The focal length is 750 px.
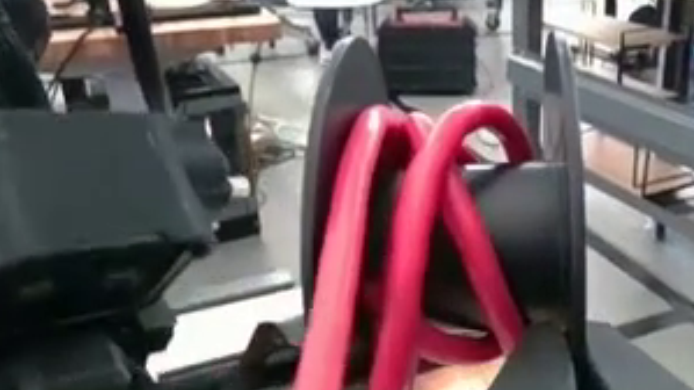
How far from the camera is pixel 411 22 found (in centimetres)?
402.2

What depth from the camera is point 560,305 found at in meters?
0.110

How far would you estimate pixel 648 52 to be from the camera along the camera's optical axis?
176.2 centimetres

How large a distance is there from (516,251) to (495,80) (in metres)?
4.119

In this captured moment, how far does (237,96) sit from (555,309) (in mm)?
2607

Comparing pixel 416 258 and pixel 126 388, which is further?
pixel 126 388

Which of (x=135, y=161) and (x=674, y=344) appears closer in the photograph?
(x=135, y=161)

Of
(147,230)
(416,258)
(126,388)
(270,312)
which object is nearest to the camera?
(416,258)

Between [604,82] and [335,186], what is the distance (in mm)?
1721

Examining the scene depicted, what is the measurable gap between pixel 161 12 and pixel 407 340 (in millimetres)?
2070

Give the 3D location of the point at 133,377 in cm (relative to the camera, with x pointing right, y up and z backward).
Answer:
(-5.3, -4.7, -20.4)

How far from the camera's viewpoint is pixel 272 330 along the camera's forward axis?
234 mm

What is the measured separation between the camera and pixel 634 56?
5.822ft

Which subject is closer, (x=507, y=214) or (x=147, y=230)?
(x=507, y=214)

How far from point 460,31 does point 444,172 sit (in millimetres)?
4022

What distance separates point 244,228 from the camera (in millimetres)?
2724

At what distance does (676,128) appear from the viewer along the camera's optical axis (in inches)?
57.87

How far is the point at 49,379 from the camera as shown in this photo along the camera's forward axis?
0.608ft

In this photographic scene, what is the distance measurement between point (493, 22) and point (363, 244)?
490.6 cm

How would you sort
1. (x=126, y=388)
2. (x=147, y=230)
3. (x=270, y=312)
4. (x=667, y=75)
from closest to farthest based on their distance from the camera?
(x=147, y=230), (x=126, y=388), (x=270, y=312), (x=667, y=75)

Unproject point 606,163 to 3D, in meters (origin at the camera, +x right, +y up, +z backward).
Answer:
(0.694, 0.087, -1.931)

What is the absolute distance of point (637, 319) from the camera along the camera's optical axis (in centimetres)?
200.2

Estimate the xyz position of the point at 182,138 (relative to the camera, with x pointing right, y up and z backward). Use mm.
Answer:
(-37, 13, -187)
